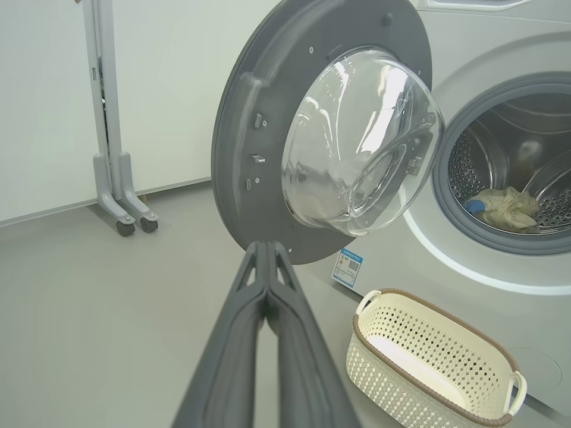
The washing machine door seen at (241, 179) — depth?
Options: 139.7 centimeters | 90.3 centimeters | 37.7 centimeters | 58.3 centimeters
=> 37.7 centimeters
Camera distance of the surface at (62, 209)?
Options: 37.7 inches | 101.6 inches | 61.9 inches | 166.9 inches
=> 37.7 inches
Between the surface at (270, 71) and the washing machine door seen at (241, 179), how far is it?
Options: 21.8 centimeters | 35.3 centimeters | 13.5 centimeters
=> 13.5 centimeters
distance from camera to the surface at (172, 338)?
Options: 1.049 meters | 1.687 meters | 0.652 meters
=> 0.652 meters
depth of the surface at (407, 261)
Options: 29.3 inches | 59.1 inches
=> 29.3 inches
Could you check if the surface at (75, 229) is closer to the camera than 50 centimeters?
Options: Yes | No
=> No
